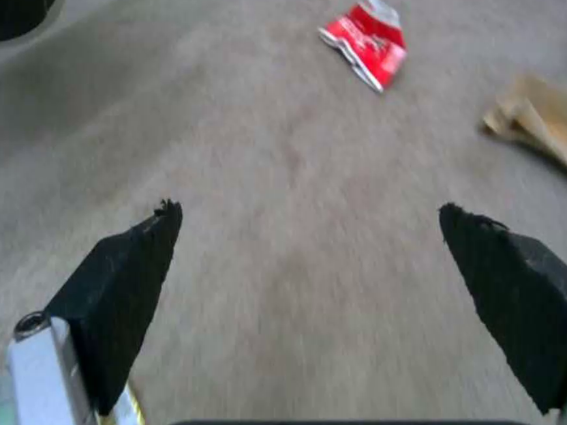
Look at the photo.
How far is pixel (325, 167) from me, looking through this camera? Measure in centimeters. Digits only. 43.2
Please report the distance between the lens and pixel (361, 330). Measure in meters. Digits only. 0.320
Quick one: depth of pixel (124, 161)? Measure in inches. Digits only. 17.2
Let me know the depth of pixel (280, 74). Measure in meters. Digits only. 0.537
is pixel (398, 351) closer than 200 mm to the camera Nope
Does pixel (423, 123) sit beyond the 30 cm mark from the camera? Yep
